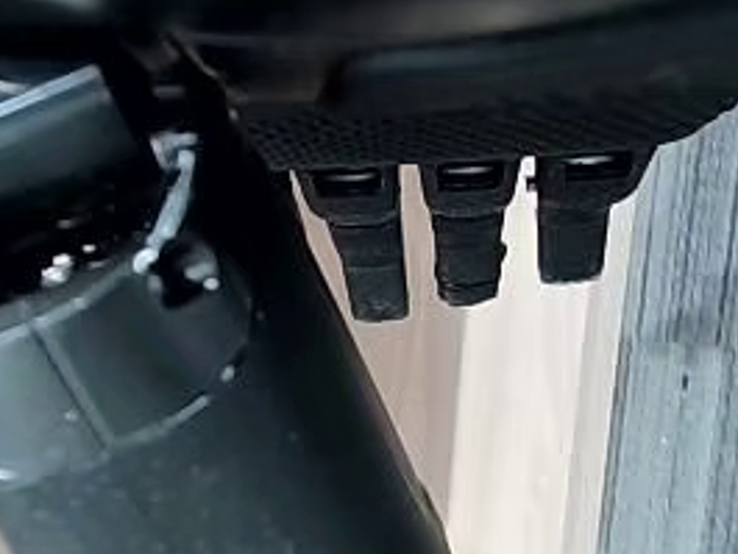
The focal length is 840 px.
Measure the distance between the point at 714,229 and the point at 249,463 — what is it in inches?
25.91

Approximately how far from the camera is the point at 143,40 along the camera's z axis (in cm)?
6.2

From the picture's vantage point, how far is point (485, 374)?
2.315 feet

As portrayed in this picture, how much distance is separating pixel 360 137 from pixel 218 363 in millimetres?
23

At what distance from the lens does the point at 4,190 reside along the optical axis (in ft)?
0.215

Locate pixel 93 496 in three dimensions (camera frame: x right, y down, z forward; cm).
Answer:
(-2.2, 1.7, 6.6)

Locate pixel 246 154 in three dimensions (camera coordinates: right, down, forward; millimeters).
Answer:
(-11, -10, 74)

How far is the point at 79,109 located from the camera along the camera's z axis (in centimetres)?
6.3

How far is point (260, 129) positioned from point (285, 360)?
19 mm

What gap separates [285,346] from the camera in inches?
2.86

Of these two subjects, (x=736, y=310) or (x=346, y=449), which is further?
(x=736, y=310)

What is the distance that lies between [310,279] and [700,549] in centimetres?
66.6

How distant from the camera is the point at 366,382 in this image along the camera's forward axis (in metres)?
0.086

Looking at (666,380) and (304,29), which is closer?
(304,29)

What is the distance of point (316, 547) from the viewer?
0.074 m

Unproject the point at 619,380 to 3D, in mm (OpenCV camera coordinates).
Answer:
(205, 86, 701)

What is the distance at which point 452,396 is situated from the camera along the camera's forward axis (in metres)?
0.724

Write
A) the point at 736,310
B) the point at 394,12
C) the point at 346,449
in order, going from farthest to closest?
the point at 736,310, the point at 346,449, the point at 394,12

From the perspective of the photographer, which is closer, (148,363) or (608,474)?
(148,363)

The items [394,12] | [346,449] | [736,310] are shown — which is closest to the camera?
[394,12]

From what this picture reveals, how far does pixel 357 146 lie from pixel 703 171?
65.7 centimetres

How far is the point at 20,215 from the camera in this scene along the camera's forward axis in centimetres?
6.7
